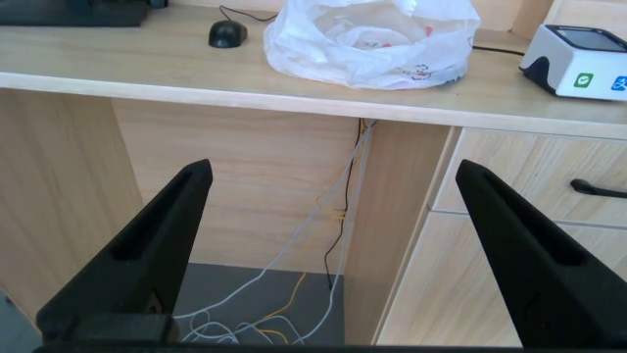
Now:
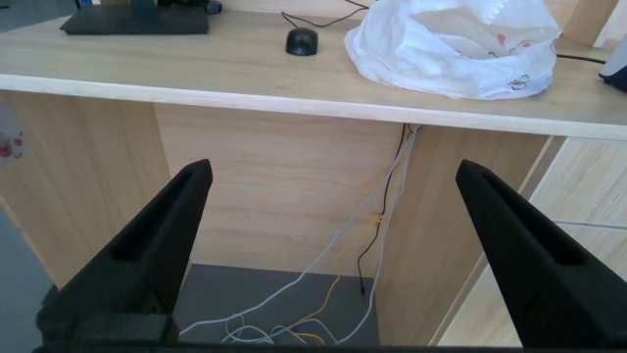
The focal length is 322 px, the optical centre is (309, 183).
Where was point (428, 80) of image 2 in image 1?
[321, 70]
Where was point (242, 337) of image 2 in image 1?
[206, 334]
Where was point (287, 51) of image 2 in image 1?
[209, 43]
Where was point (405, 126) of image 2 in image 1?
[359, 121]
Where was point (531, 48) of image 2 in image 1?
[432, 38]
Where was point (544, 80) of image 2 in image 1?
[452, 71]
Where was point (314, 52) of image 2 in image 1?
[238, 44]
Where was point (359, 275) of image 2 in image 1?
[326, 271]
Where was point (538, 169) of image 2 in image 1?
[445, 160]
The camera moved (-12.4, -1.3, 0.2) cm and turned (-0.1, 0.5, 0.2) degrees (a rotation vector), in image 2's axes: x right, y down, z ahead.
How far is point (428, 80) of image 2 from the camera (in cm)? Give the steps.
In image 1: (321, 70)
Lens distortion: small
With the camera's turn undone = (321, 70) rotated by (0.1, -0.5, -0.2) degrees = (318, 69)
Parallax in x = 318 - 428 = -110 px
Pixels from centre = 318 - 309 = 9 px
Depth = (focal length · move right - pixels from centre · move ahead) / parallax = (322 · (-12.4) - 9 · 0.2) / (-110) = (-3992.8 - 1.8) / (-110) = -3994.6 / (-110) = 36.3 cm
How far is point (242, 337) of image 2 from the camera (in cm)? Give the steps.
In image 1: (206, 334)
Lens distortion: small
With the camera's turn undone = (206, 334) rotated by (0.1, -0.5, -0.2) degrees = (204, 334)
Parallax in x = 204 - 242 = -38 px
Pixels from centre = 204 - 309 = -105 px
Depth = (focal length · move right - pixels from centre · move ahead) / parallax = (322 · (-12.4) - (-105) · 0.2) / (-38) = (-3992.8 - (-21)) / (-38) = -3971.8 / (-38) = 104.5 cm
